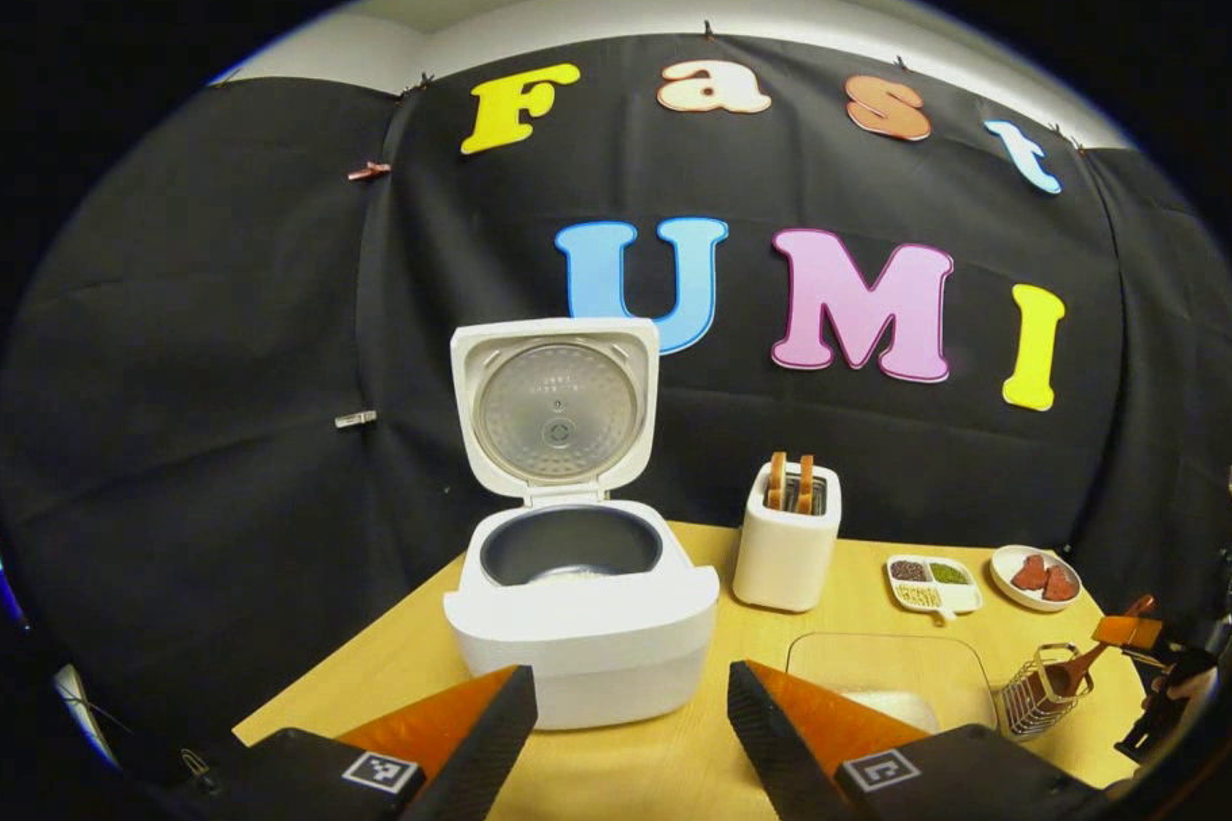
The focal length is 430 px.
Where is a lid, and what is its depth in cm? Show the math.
Position in the image: (551, 373)
Edge pixels: (460, 416), (653, 403)
Span in pixels = √((653 - 460)² + (416 - 403)²) = 193 px
True span ≈ 23.3 cm
Depth = focal length × true span / span in pixels = 430 × 23.3 / 193 = 51.9 cm
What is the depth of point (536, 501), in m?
0.549
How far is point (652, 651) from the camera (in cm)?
29.5
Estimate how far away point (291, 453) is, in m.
0.718
